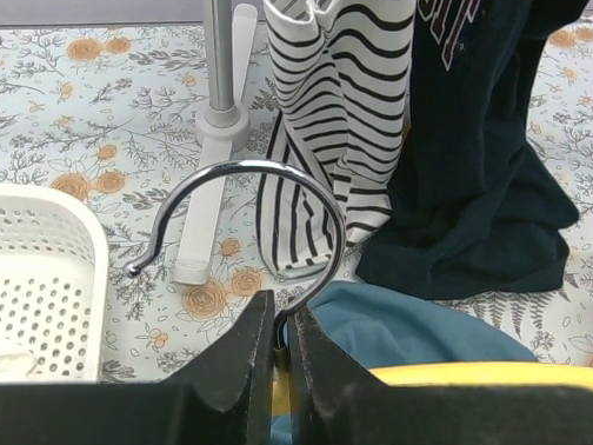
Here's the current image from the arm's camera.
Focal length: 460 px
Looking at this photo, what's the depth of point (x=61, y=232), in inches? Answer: Around 14.9in.
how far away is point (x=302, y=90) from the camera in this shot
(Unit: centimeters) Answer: Around 33.0cm.
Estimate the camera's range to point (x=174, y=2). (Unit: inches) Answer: Around 23.4in.
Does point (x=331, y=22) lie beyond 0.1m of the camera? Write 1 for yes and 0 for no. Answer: 1
